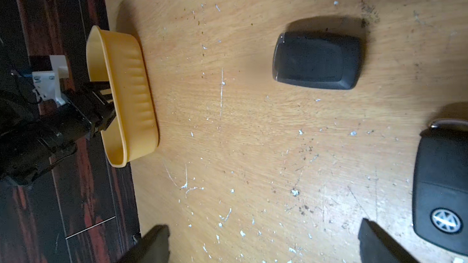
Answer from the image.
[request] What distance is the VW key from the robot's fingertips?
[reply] Looks like 10.3 cm.
